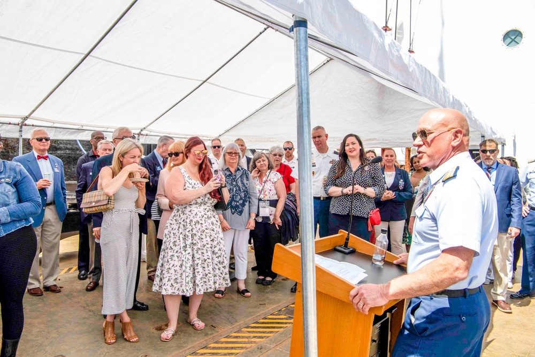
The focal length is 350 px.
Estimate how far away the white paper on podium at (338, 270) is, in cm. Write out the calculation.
Endpoints: (314, 254), (363, 279)
Physical size ≈ 30.2 cm
Size in the image = √((363 − 314)² + (279 − 254)²) = 55 px
Distance = focal length × physical size ÷ size in the image = 350 × 30.2 ÷ 55 = 192.2 cm
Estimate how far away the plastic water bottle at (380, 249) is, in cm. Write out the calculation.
Endpoints: (384, 228), (377, 264)
Physical size ≈ 23.2 cm
Size in the image = √((384 − 377)² + (264 − 228)²) = 37 px
Distance = focal length × physical size ÷ size in the image = 350 × 23.2 ÷ 37 = 219.5 cm
